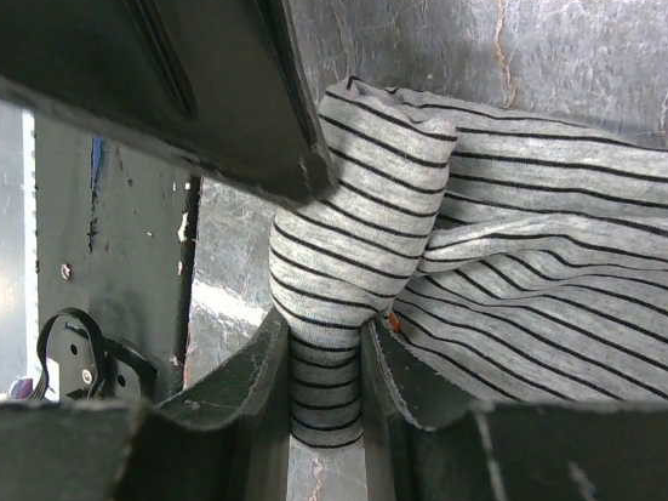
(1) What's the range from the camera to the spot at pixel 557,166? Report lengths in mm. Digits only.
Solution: 119
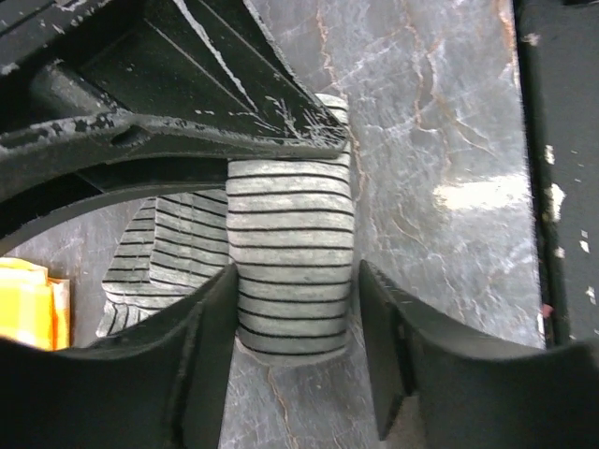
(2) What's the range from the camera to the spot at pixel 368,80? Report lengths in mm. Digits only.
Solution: 164
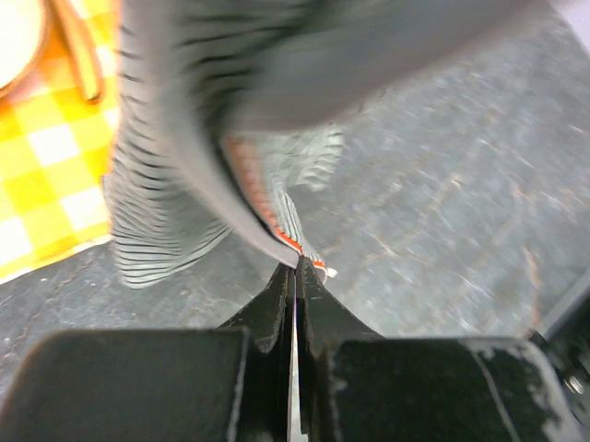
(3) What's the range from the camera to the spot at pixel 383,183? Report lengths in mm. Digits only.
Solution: 323
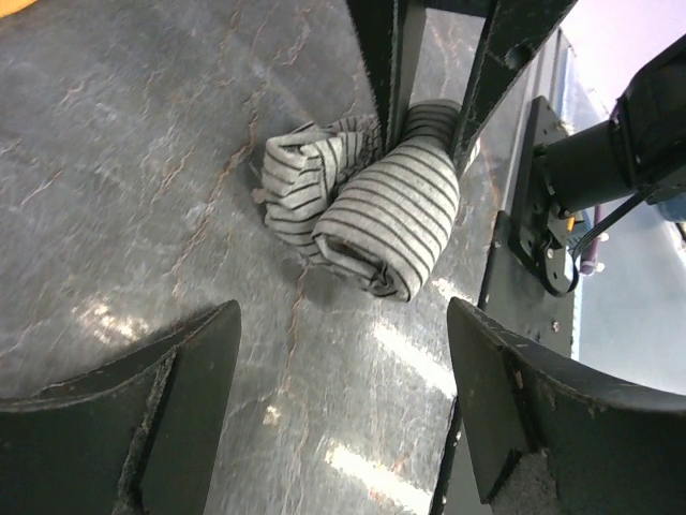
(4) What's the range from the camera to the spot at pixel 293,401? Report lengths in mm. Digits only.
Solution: 162
